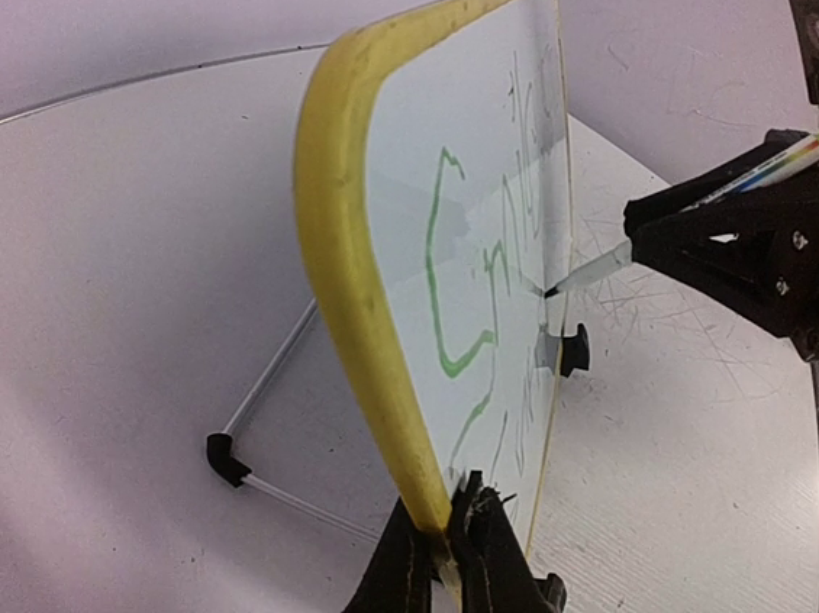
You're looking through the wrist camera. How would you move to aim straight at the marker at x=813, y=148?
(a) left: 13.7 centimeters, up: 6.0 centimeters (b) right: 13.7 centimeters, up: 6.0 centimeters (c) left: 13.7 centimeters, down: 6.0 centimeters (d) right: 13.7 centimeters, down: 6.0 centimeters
b
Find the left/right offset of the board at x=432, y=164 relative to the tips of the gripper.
left: 0.3 centimeters
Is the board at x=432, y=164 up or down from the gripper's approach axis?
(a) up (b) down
a
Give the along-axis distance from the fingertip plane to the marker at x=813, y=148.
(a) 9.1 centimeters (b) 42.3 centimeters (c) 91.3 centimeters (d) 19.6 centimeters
a
